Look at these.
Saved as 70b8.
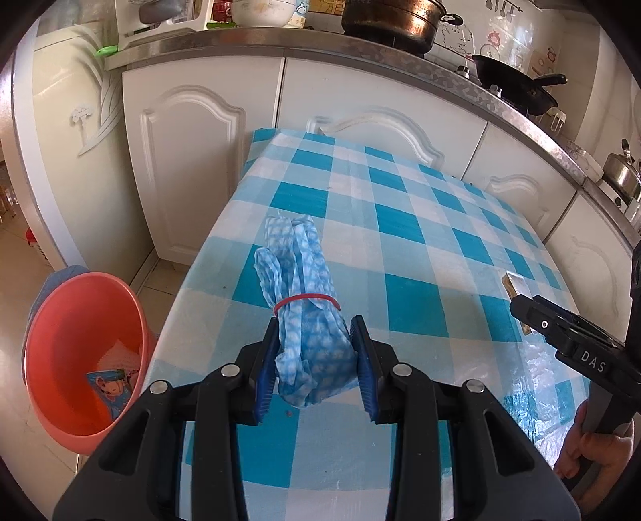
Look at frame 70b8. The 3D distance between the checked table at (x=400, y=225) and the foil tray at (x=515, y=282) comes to 14.2 centimetres.
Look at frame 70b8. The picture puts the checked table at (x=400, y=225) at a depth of 26.4 centimetres.
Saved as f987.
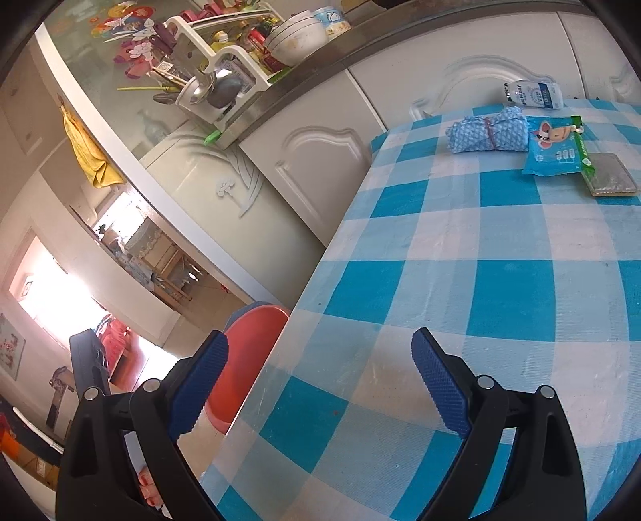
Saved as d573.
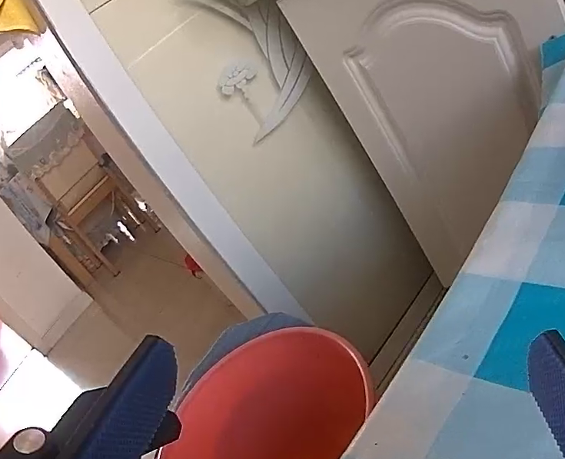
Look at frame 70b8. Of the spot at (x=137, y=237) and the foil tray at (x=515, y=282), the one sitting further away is the spot at (x=137, y=237).
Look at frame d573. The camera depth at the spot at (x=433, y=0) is 47.8 centimetres.
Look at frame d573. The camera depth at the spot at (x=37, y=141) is 215.4 centimetres.
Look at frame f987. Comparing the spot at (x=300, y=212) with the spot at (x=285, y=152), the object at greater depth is the spot at (x=300, y=212).
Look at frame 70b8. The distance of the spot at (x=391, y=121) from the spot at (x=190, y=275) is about 42.8 centimetres.
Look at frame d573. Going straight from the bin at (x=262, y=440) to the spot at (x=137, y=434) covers 41.7 centimetres.
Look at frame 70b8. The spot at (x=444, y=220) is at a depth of 29.9 centimetres.
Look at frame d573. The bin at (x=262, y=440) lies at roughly 47.1 centimetres from the camera.
